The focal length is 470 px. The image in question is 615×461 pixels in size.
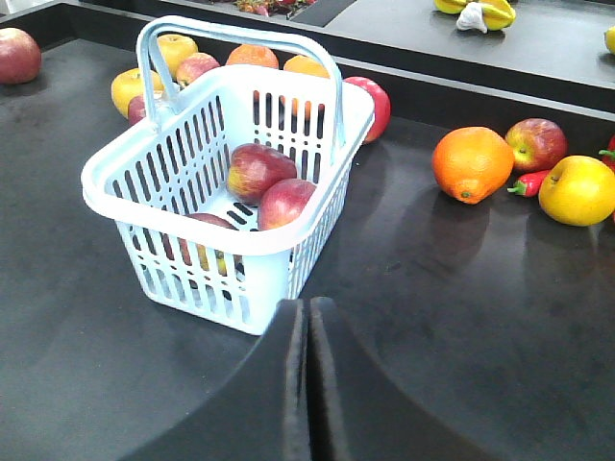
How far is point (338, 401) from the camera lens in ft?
0.24

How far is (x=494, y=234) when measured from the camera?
0.57 m

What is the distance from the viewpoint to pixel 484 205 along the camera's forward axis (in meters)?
0.61

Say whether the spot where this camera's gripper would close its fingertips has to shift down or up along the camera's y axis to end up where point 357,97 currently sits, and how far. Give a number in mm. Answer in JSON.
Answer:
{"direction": "up", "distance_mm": 152}

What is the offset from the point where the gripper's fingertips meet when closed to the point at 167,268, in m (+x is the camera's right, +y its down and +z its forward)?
(-0.122, 0.019, 0.297)

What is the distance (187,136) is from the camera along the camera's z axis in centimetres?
51.5

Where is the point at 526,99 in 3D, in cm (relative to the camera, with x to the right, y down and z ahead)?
(31.1, -16.1, 68.2)

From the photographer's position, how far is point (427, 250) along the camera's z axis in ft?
1.79

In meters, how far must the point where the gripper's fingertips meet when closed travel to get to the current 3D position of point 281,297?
0.29

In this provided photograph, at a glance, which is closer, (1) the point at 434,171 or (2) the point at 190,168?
(2) the point at 190,168

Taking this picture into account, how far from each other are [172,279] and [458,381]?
269 mm

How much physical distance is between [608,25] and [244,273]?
1.14 meters

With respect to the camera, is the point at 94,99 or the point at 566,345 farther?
the point at 94,99

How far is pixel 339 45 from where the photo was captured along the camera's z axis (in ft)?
2.83

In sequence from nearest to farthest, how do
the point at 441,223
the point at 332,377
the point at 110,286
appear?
1. the point at 332,377
2. the point at 110,286
3. the point at 441,223

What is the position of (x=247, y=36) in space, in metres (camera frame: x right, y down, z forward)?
(-0.047, -0.140, 0.377)

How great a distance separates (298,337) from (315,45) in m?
0.30

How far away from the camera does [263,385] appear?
7.7 cm

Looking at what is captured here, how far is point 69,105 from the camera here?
2.556 feet

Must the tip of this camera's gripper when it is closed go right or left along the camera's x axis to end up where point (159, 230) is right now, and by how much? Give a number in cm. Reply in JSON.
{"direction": "left", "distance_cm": 11.1}

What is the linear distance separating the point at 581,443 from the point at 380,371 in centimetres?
39.4

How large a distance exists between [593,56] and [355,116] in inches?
29.35

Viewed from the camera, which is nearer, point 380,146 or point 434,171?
point 434,171

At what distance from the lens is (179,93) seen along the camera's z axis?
0.48 m

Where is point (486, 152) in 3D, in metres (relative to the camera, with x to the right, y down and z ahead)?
(0.212, -0.072, 0.566)

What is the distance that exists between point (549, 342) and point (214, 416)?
0.47 meters

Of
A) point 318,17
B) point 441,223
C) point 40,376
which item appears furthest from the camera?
point 318,17
